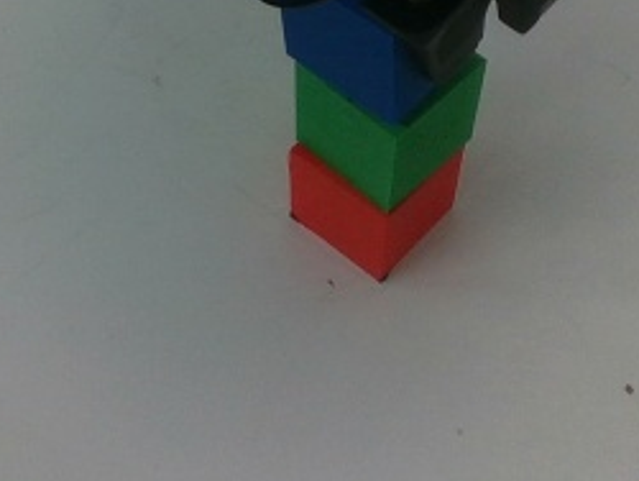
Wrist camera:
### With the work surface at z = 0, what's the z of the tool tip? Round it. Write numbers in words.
thirty-one centimetres

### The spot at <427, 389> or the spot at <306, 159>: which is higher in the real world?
the spot at <306, 159>

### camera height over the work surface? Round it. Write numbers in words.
forty-two centimetres

